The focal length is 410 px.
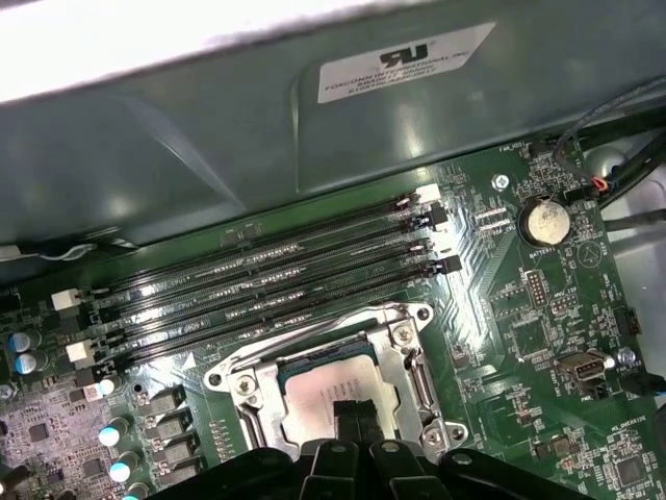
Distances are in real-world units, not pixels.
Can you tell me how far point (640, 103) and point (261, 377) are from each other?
0.711ft

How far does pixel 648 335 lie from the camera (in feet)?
0.677

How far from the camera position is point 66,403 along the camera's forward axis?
0.557ft

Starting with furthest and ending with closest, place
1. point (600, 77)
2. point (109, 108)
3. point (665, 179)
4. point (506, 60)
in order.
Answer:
point (665, 179) → point (600, 77) → point (506, 60) → point (109, 108)

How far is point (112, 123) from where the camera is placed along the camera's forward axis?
0.066m

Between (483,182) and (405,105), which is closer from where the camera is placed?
(405,105)

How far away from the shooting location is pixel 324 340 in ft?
0.576

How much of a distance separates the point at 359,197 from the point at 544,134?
0.297 ft

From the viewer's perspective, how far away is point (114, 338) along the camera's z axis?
166mm

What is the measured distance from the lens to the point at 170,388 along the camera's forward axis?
6.82 inches

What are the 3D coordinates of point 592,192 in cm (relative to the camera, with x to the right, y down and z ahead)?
(11.3, -2.7, 17.7)

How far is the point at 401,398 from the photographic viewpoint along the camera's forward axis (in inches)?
6.88

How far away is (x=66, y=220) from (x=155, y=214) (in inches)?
1.05

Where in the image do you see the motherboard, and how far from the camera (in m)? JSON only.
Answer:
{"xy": [541, 314], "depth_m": 0.188}

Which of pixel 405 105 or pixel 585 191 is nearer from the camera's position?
pixel 405 105

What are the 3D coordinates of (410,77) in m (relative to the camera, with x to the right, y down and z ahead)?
(0.015, -0.034, 0.079)

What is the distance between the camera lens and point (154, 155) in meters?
0.084

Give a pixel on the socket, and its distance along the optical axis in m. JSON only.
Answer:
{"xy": [270, 402], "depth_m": 0.171}

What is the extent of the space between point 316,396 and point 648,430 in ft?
0.519
